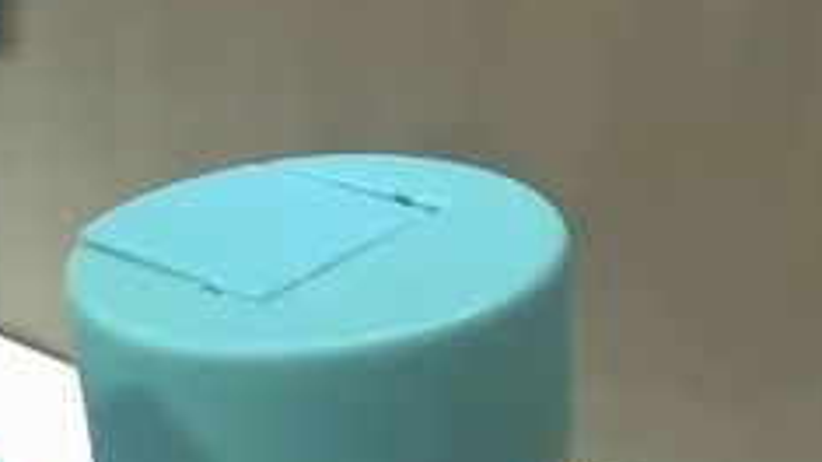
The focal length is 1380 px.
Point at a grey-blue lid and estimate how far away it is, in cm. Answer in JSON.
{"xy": [320, 341], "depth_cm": 10.4}
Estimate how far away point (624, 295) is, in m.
0.54
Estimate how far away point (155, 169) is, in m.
0.64
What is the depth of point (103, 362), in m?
0.11
